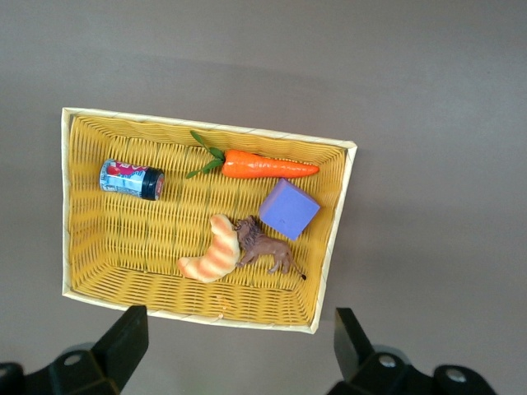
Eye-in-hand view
The croissant has a depth from the camera of 48.7 centimeters.
The toy carrot has a depth from the camera of 45.4 centimeters.
The yellow basket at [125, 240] has a depth from the camera of 51.5 centimeters.
